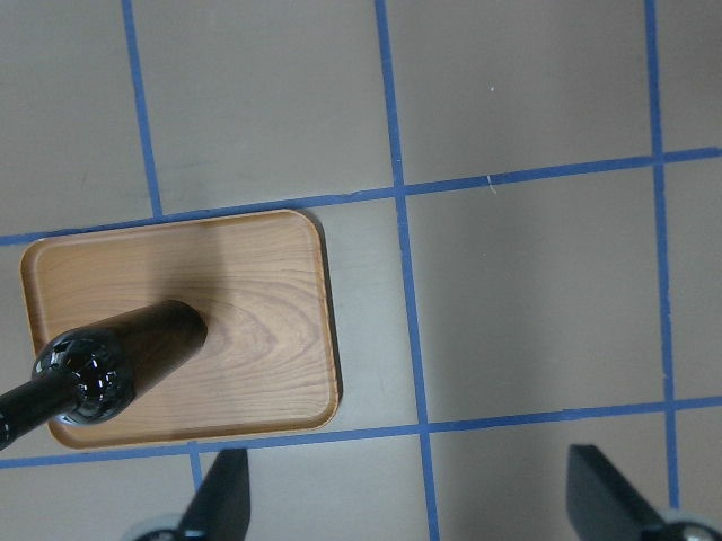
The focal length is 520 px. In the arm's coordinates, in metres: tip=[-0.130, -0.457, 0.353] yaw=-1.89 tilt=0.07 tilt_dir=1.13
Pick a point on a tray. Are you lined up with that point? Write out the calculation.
Tray: at (271, 326)
Going straight down, the gripper lands at: (400, 294)
Error right in the picture ≈ -0.130 m
Error up in the picture ≈ -0.033 m
Picture right, in the arm's axes = (cos(yaw), sin(yaw)) = (cos(-1.89), sin(-1.89)) = (-0.314, -0.949)
Picture up, in the arm's axes = (-sin(yaw), cos(yaw)) = (0.949, -0.314)
Move = error right × picture right + error up × picture up = -0.130 × (-0.314, -0.949) + (-0.033) × (0.949, -0.314) = (0.010, 0.134) m
Goal = tip + move = (-0.130, -0.457) + (0.010, 0.134) = (-0.120, -0.323) m
Distance to move = √(0.010² + 0.134²) = 0.134 m
Lined up (within 0.02 m)? 0.134 ≥ 0.02, so no
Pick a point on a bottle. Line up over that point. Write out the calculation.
Bottle: at (124, 361)
Going straight down, the gripper lands at: (400, 294)
Error right in the picture ≈ -0.202 m
Error up in the picture ≈ -0.028 m
Picture right, in the arm's axes = (cos(yaw), sin(yaw)) = (cos(-1.89), sin(-1.89)) = (-0.314, -0.949)
Picture up, in the arm's axes = (-sin(yaw), cos(yaw)) = (0.949, -0.314)
Move = error right × picture right + error up × picture up = -0.202 × (-0.314, -0.949) + (-0.028) × (0.949, -0.314) = (0.037, 0.200) m
Goal = tip + move = (-0.130, -0.457) + (0.037, 0.200) = (-0.093, -0.257) m
Distance to move = √(0.037² + 0.200²) = 0.203 m
Lined up to begin with (within 0.02 m)? 0.203 ≥ 0.02, so no
